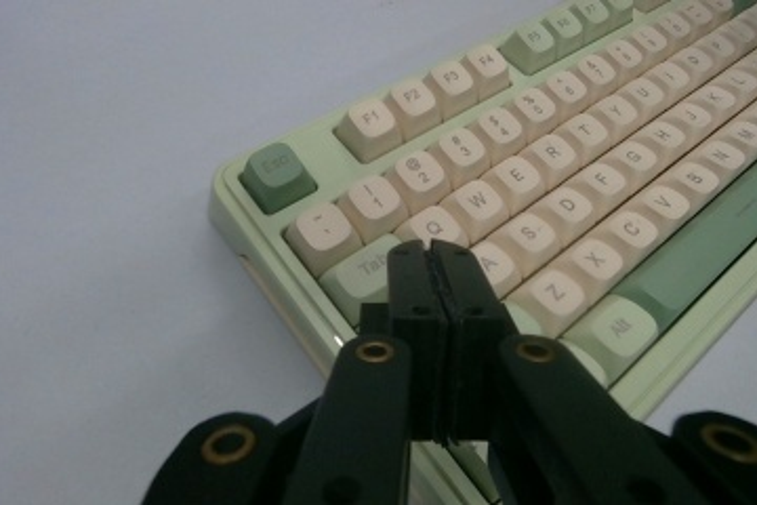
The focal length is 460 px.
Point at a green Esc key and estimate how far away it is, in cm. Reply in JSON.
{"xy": [278, 182], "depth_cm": 14.2}
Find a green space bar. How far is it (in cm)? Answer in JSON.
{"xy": [665, 285], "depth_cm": 13.6}
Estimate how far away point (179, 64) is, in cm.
23.1
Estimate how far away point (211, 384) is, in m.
0.144
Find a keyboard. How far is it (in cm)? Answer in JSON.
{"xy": [600, 150], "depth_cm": 16.8}
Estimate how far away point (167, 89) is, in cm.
22.0
